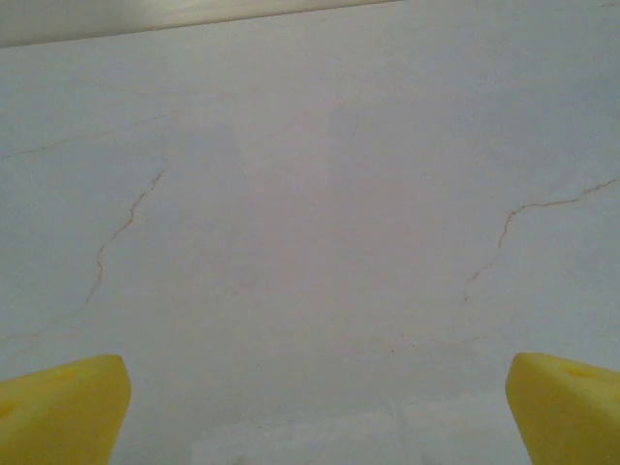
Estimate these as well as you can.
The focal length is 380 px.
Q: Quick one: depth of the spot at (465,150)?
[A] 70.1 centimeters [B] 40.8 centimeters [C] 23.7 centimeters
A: C
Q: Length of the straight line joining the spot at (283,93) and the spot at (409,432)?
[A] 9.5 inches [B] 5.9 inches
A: A
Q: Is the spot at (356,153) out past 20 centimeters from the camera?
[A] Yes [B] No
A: A
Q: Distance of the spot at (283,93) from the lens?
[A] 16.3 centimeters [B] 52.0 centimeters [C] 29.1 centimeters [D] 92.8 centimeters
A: C
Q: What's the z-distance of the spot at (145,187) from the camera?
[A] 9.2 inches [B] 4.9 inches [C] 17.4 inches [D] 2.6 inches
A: A
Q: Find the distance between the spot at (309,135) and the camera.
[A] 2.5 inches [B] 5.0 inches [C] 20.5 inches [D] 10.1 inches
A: D
